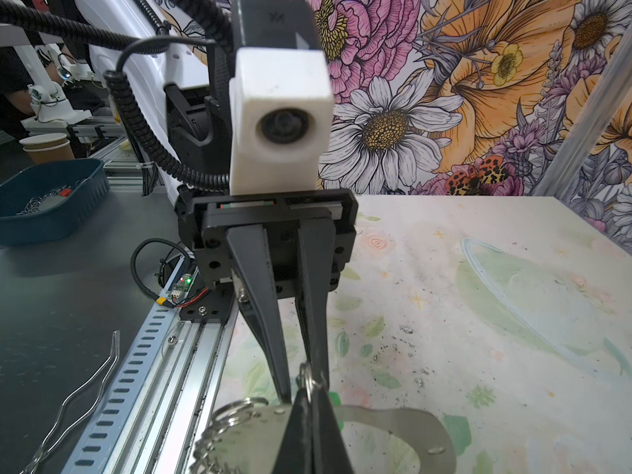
closer to viewer the point at (111,333) vs the point at (136,254) = the point at (111,333)
measured depth of the point at (428,72) = 58 centimetres
larger camera distance the point at (119,299) or the point at (615,407) = the point at (119,299)
the point at (171,337) distance to camera = 35 centimetres
